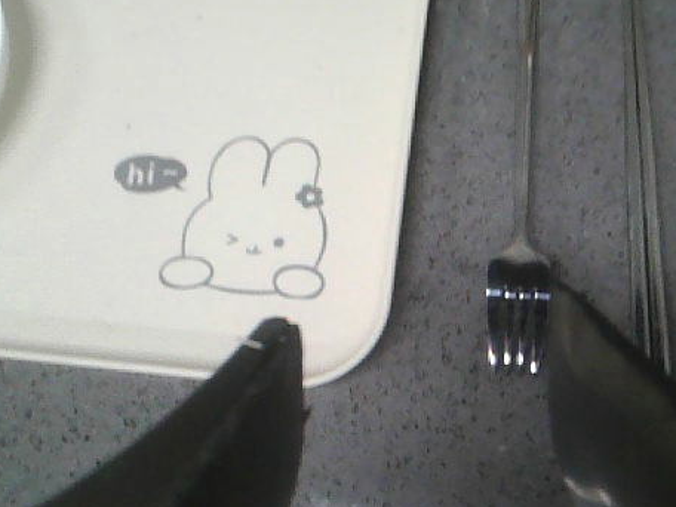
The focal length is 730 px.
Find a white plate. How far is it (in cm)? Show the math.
Location: (184, 178)
Edge pixels: (0, 110), (410, 124)
Size in pixels = √((410 − 0)² + (124 − 110)²) = 410 px
Actual size ≈ 18.9 cm
Distance = focal length × actual size ÷ size in pixels = 730 × 18.9 ÷ 410 = 33.7 cm
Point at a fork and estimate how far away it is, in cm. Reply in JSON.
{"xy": [519, 272], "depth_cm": 28.9}
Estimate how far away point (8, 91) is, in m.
0.340
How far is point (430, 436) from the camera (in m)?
0.268
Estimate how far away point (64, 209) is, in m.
0.313
